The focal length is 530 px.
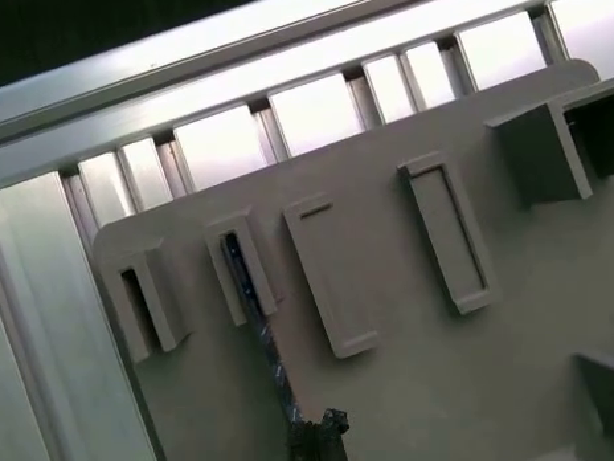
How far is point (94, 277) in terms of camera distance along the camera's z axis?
20.1cm

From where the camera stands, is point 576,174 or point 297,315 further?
point 297,315

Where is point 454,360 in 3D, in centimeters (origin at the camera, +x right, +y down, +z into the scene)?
(5.6, 5.0, 20.5)

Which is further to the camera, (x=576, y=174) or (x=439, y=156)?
(x=439, y=156)

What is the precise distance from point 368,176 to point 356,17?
0.065 metres

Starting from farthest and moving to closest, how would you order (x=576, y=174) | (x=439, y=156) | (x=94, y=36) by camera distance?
(x=94, y=36)
(x=439, y=156)
(x=576, y=174)

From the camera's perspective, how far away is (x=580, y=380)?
0.682ft

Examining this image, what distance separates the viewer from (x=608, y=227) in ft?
0.687

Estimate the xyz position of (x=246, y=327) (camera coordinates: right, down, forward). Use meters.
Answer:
(-0.023, 0.037, 0.199)

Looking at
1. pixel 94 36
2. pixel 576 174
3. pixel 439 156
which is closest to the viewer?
pixel 576 174

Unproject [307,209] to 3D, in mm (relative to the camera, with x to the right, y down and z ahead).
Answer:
(0, -7, 189)

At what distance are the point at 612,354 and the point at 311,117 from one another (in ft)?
0.489

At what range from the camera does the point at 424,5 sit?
0.690 ft

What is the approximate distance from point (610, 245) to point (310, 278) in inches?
4.70

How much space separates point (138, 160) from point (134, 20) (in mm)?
941

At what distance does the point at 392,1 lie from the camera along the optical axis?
20.9 cm

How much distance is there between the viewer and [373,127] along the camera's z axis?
21.1cm

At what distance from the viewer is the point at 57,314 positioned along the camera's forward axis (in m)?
0.199

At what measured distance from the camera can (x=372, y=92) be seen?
0.208m

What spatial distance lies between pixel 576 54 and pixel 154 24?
96.2 centimetres

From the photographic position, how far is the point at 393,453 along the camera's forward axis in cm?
20.3

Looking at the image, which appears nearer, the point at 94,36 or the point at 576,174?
the point at 576,174

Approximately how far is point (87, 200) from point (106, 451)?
9.8 centimetres
